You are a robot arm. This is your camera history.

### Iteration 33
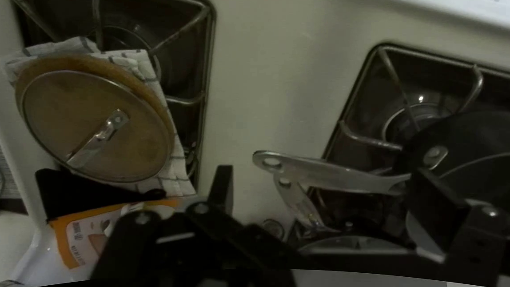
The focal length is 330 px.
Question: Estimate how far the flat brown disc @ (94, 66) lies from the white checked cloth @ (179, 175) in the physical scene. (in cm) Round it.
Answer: Approximately 17cm.

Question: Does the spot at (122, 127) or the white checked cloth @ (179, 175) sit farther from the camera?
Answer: The white checked cloth @ (179, 175).


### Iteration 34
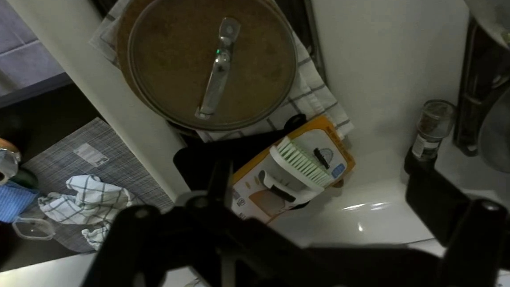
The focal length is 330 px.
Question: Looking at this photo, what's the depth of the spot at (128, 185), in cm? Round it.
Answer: Approximately 69cm.

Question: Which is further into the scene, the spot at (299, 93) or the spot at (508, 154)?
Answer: The spot at (508, 154).

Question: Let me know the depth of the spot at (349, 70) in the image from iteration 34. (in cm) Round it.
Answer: Approximately 39cm.

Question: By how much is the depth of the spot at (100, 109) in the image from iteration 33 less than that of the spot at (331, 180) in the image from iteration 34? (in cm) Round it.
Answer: 8cm.

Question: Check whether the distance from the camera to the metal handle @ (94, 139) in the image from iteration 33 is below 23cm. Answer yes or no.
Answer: No.

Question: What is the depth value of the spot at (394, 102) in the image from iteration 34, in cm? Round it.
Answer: Approximately 43cm.

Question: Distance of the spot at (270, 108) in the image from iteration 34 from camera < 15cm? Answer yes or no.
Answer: No.

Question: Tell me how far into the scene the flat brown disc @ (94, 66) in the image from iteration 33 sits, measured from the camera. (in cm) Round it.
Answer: Approximately 33cm.

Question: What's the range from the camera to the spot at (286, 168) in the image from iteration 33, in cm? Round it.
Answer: Approximately 27cm.

